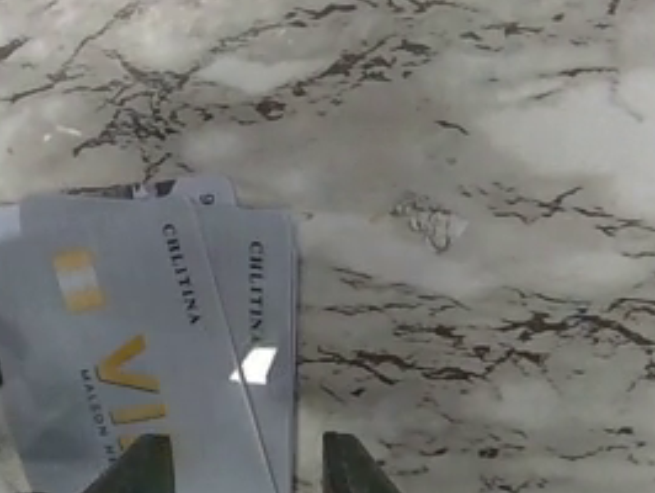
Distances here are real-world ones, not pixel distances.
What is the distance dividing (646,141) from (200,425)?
0.090m

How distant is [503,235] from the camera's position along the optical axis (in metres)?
0.151

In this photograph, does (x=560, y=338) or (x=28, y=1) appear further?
(x=28, y=1)

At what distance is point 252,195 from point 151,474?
5.8 centimetres

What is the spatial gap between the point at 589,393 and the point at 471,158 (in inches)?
1.61

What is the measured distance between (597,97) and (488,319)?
0.122 feet

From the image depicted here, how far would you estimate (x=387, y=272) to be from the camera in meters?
0.159

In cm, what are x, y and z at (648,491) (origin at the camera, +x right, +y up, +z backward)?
(5.0, -3.9, -15.1)

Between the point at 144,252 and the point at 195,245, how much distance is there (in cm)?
1.0

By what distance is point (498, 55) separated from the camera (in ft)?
0.482

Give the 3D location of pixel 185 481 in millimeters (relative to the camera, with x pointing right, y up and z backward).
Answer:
(-27, -45, -180)

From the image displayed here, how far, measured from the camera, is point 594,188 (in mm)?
146

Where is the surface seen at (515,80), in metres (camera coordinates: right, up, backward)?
(0.028, 0.024, -0.147)

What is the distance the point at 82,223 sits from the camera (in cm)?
17.3

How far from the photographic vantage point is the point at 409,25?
0.150m

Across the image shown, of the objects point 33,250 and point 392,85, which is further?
point 33,250

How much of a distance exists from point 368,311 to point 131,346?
0.046m

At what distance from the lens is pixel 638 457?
0.494 ft

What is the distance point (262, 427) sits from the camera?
17.1 centimetres

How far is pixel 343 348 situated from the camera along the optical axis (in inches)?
6.45
